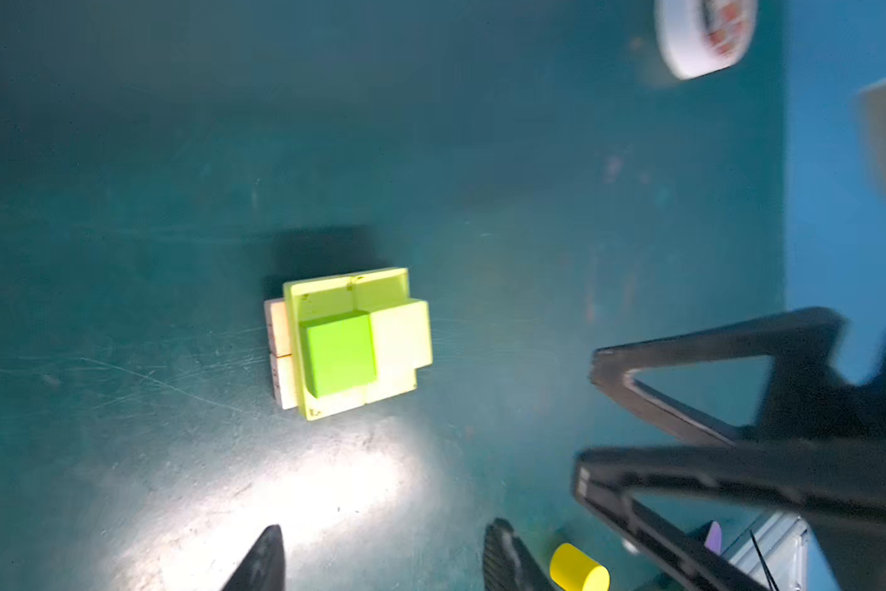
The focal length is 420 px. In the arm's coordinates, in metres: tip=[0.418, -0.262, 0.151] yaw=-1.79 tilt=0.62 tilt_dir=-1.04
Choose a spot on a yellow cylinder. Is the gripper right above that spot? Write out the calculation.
Yellow cylinder: pixel (581, 575)
Where the gripper would land: (256, 381)
Gap right in the image ≈ 0.228 m
Gap up in the image ≈ -0.160 m
Image right, in the arm's axes = (cos(yaw), sin(yaw)) = (cos(-1.79), sin(-1.79)) = (-0.217, -0.976)
Image up, in the arm's axes = (-sin(yaw), cos(yaw)) = (0.976, -0.217)
Move = gap right · image right + gap up · image up = 0.228 · (-0.217, -0.976) + (-0.160) · (0.976, -0.217) = (-0.206, -0.188) m
New position = tip + move = (0.418, -0.262) + (-0.206, -0.188) = (0.212, -0.450) m
Length of the move = √((-0.206)² + (-0.188)²) = 0.279 m
Lined up (within 0.02 m)? 0.279 ≥ 0.02, so no
